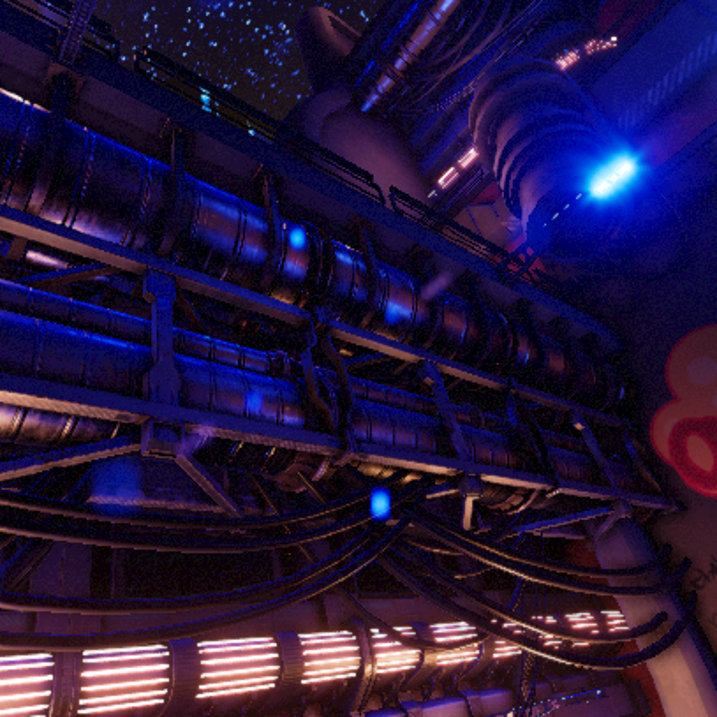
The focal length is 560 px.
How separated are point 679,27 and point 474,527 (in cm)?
1793

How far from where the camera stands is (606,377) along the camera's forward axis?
47.2 ft

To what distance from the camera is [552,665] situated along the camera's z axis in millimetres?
14593

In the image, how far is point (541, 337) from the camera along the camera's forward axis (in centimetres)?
1263

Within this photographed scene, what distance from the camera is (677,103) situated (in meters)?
18.9

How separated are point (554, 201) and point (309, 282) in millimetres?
8042

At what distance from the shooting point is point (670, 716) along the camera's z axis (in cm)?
1192

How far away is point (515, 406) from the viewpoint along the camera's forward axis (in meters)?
11.3

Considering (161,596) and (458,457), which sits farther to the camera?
(161,596)

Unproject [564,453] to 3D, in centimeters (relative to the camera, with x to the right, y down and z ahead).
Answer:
(435, 201, 1221)

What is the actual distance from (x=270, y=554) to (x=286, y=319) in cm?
549

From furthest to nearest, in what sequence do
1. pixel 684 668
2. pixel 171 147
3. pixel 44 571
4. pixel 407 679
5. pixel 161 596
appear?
pixel 684 668 > pixel 407 679 > pixel 161 596 > pixel 44 571 > pixel 171 147

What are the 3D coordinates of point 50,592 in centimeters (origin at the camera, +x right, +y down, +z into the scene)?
(-462, 350, 825)

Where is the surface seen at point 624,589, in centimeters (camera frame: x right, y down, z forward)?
(504, 439, 1104)

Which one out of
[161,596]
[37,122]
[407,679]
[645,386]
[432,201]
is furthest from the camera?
[432,201]

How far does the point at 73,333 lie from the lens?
236 inches

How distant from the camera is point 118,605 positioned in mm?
5138

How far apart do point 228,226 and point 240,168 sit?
1.34 meters

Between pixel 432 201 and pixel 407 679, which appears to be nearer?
pixel 407 679

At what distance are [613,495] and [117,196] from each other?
35.1ft

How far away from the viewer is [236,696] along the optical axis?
864 cm

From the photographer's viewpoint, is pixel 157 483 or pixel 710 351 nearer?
pixel 157 483

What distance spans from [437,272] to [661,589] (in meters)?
8.03
